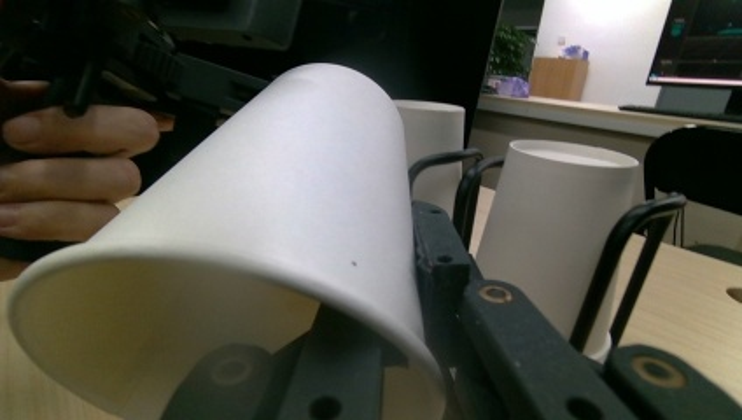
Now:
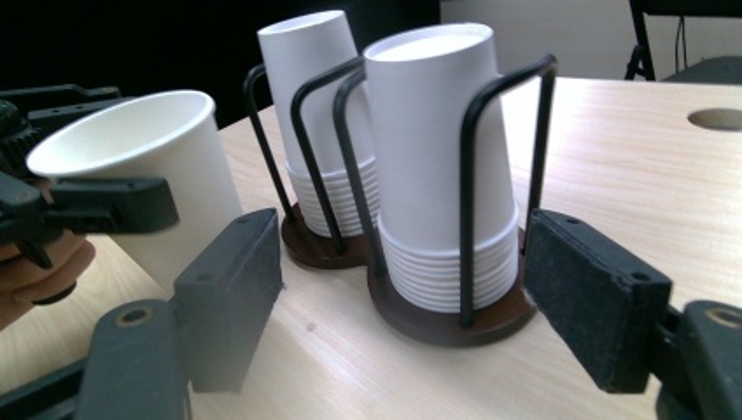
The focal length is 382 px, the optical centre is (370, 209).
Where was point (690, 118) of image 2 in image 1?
[728, 291]
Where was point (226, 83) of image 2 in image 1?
hidden
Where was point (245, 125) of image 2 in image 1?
hidden
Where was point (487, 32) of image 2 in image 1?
[629, 160]
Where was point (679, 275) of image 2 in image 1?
out of view
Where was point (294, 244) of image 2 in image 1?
hidden
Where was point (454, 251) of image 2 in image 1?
hidden
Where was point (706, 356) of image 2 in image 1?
on the gripper
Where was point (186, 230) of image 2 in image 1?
hidden
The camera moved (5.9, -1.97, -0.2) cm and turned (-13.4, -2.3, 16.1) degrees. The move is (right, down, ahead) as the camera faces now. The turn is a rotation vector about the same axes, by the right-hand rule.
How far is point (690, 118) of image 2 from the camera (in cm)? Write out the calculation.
In image 1: (728, 291)
Lens distortion: small
With the camera's turn undone = (728, 291) rotated by (13.4, 2.3, -16.1) degrees = (758, 94)
Disparity in x = 758 - 690 = 68 px
Pixels from centre = 758 - 370 = 388 px
Depth = (focal length · move right - pixels from centre · move ahead) / disparity = (382 · 5.9 - 388 · (-0.2)) / 68 = (2253.8 - (-77.6)) / 68 = 2331.4 / 68 = 34.3 cm
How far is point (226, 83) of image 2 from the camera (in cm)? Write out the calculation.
In image 1: hidden, so can't triangulate
Depth by eye ≈ 102.8 cm
